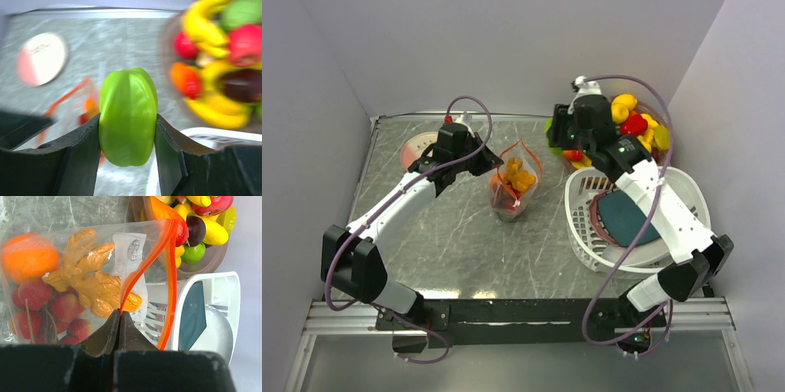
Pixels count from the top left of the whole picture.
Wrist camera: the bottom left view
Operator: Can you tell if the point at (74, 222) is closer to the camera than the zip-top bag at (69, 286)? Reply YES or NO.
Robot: NO
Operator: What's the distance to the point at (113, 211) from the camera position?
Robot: 40.6 centimeters
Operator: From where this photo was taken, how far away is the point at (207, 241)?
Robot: 52.1 centimeters
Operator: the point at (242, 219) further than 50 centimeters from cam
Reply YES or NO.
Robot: YES
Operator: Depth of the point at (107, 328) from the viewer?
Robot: 10.3 centimeters
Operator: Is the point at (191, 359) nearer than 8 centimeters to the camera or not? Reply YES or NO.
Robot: YES
